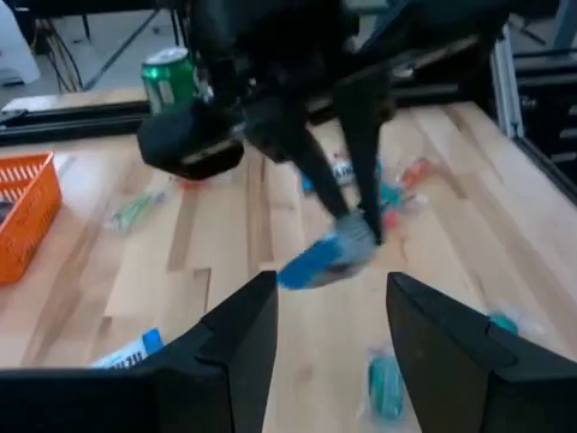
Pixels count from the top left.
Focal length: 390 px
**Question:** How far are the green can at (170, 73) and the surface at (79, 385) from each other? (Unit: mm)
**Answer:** approx. 449 mm

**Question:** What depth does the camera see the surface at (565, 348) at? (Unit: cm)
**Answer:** approx. 26.8 cm

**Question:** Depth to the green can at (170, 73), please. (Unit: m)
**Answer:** approx. 0.434 m

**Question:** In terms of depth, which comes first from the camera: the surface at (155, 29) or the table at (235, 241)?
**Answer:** the table at (235, 241)

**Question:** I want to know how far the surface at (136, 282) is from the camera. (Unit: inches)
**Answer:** approx. 13.8 in

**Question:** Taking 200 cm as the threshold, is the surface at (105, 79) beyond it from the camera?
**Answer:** yes

